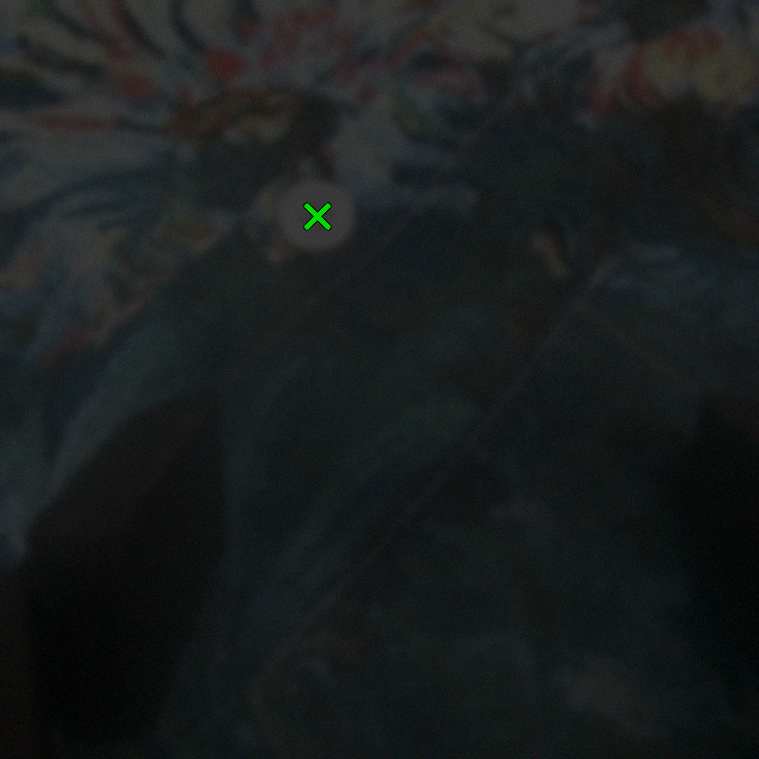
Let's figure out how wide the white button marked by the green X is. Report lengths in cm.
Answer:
1.3 cm
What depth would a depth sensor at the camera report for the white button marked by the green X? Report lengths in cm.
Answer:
12.1 cm
